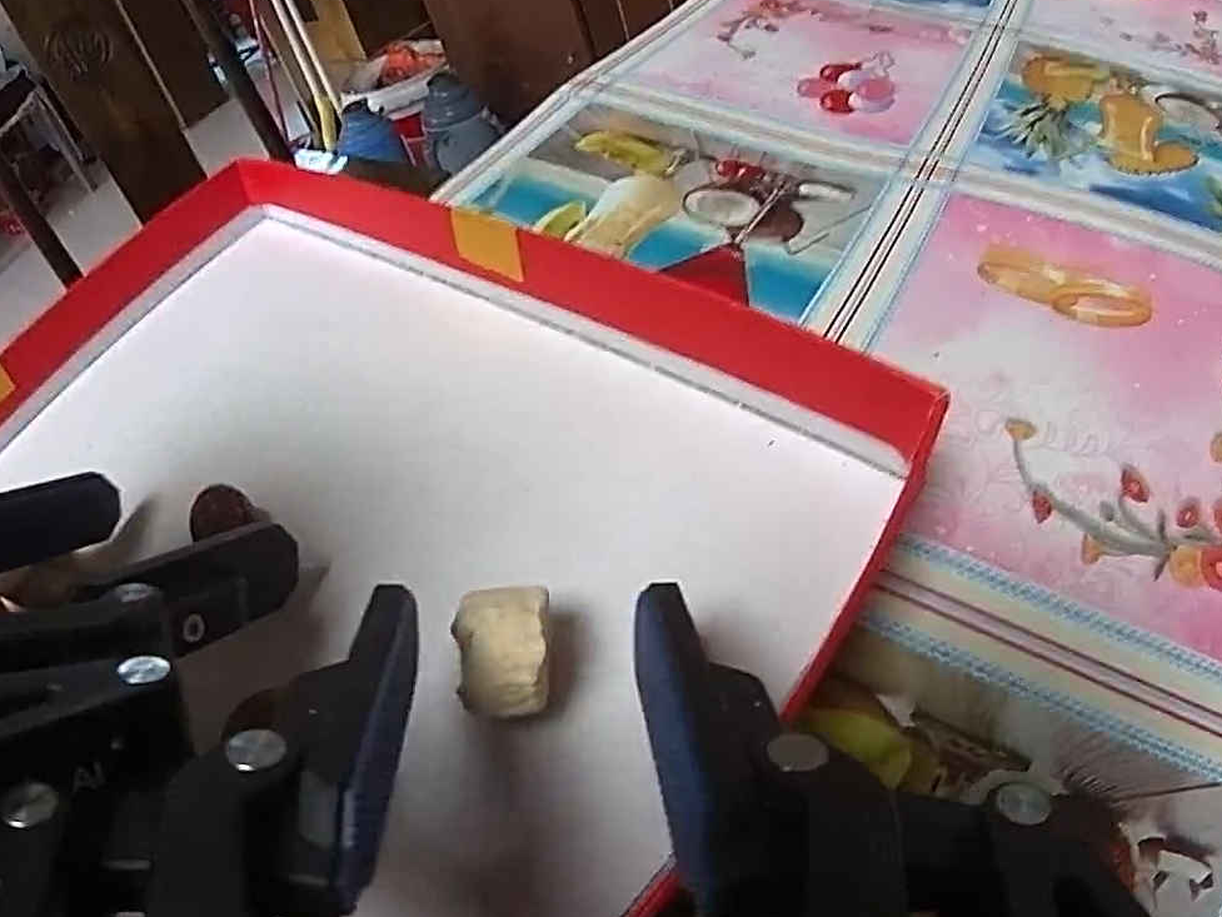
If the date had been mistakenly moved to exactly where the pale beige fruit chunk is, which way would it need to go back in the image, left or right? -> left
If a scanner swept across the photo starting from its right edge, which would it reach first, the pale beige fruit chunk or the date? -> the pale beige fruit chunk
